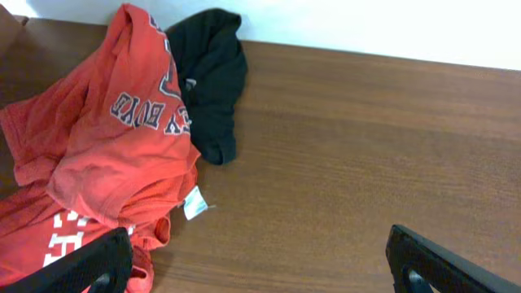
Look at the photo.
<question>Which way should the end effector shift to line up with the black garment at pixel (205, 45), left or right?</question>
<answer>Pretty sure it's left.</answer>
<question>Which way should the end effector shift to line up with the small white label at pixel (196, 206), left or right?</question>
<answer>Pretty sure it's left.</answer>
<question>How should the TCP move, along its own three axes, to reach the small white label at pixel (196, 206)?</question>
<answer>Shift 9.0 cm left, 16.6 cm down and 22.6 cm forward.</answer>
